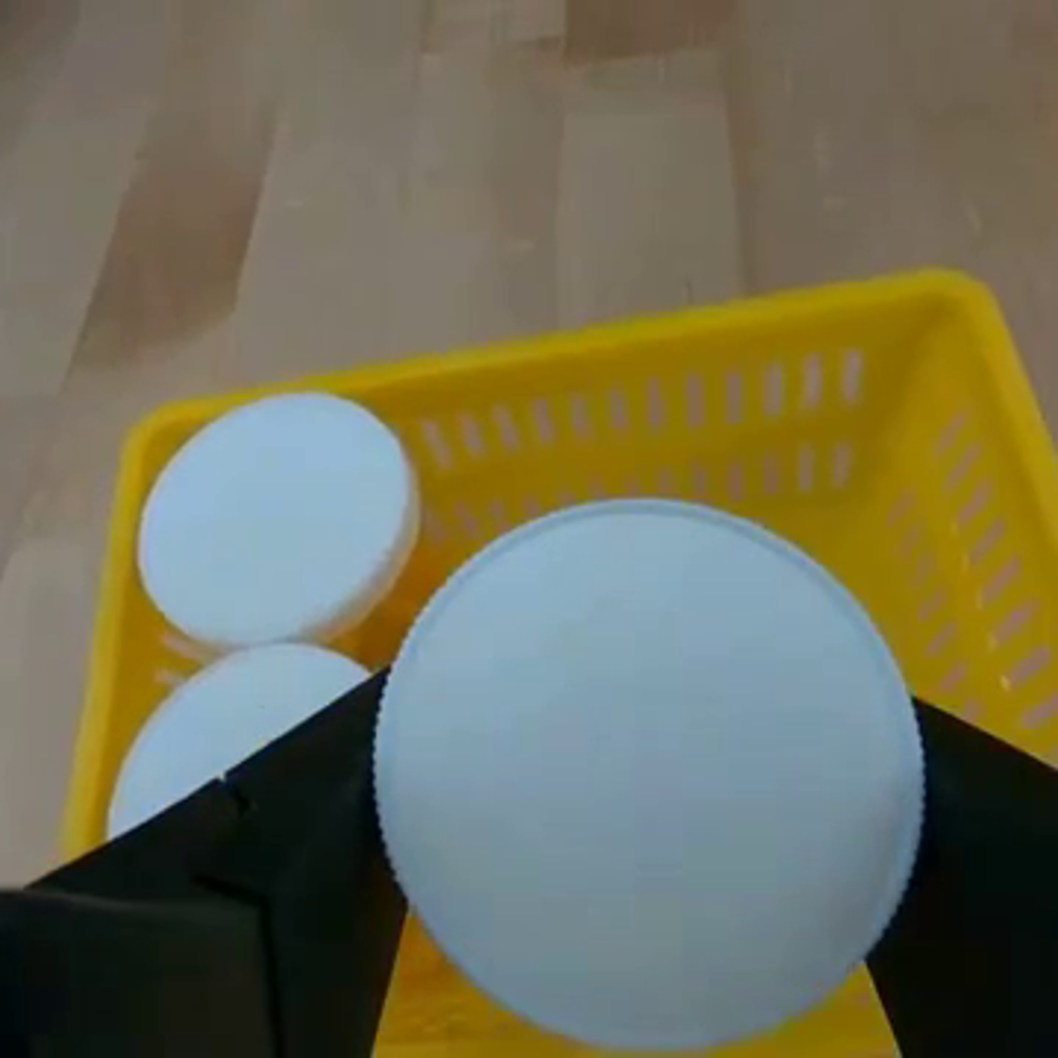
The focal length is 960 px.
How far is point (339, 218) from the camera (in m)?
0.279
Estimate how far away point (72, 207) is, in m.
0.306
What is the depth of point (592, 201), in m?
0.264
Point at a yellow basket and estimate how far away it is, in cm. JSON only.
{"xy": [824, 409], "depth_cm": 17.7}
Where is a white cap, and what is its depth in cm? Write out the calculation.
Pixel: (653, 759)
Opposite edges: (377, 774), (921, 774)
Size in pixels = 921 - 377 = 544 px
Physical size: about 4.5 cm
Distance = focal length * physical size / size in pixels = 960 * 4.5 / 544 = 7.9 cm
